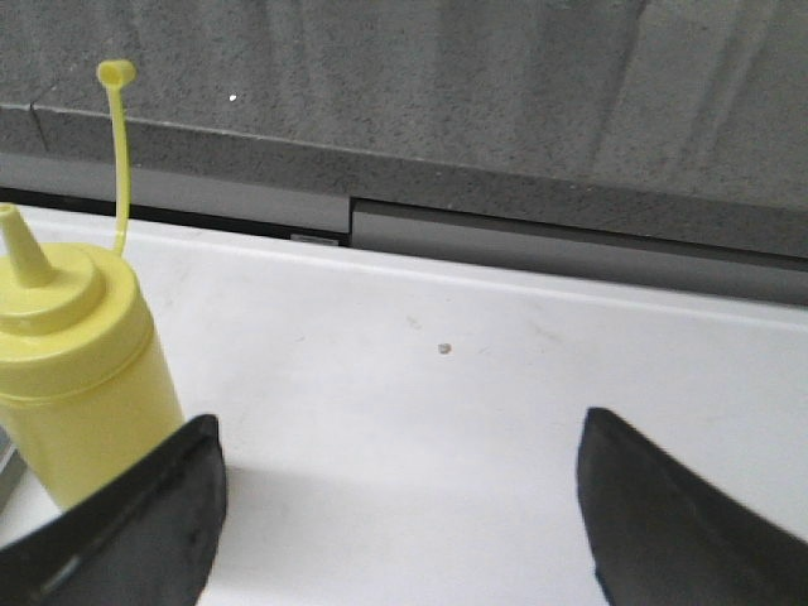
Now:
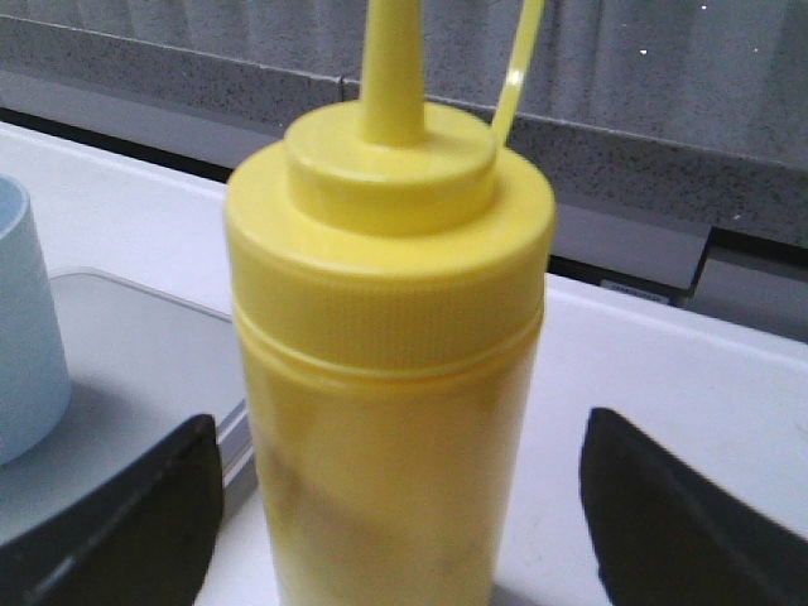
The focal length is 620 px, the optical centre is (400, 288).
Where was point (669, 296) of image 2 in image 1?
[338, 238]
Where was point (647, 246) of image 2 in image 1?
[312, 209]
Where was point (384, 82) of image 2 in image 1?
[23, 261]
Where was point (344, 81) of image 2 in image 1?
[33, 107]
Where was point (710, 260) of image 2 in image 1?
[356, 213]
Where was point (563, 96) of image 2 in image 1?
[226, 103]
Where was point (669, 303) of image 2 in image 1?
[338, 244]
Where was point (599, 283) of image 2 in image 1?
[289, 237]
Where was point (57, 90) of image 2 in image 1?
out of view
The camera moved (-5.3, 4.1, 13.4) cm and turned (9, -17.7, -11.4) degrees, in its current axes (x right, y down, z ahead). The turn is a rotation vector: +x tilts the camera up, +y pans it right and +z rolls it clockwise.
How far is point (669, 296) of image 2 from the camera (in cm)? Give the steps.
Match in image 1: (338, 238)
Lens distortion: small
Without the rotation = (338, 238) rotated by (-9, 17.7, 11.4) degrees = (532, 344)
Shift in x = 532 - 669 = -137 px
Pixels from centre = 532 - 400 = 132 px
Depth = (focal length * move right - pixels from centre * move ahead) / shift = (620 * (-5.3) - 132 * 13.4) / (-137) = (-3286 - 1768.8) / (-137) = -5054.8 / (-137) = 36.9 cm
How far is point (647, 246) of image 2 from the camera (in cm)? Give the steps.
Match in image 1: (312, 209)
Lens distortion: small
Without the rotation = (312, 209) rotated by (-9, 17.7, 11.4) degrees = (512, 310)
Shift in x = 512 - 647 = -135 px
Pixels from centre = 512 - 400 = 112 px
Depth = (focal length * move right - pixels from centre * move ahead) / shift = (620 * (-5.3) - 112 * 13.4) / (-135) = (-3286 - 1500.8) / (-135) = -4786.8 / (-135) = 35.5 cm
